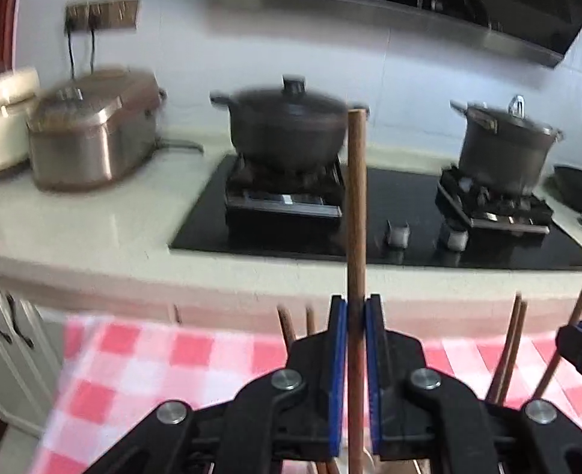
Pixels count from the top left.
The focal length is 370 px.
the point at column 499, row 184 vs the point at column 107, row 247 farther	The point at column 499, row 184.
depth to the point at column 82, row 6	30.8 in.
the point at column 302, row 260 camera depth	20.9 in.
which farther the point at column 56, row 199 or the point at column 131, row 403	The point at column 56, row 199.
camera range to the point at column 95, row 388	16.0 in.
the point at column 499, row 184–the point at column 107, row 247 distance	28.1 in.
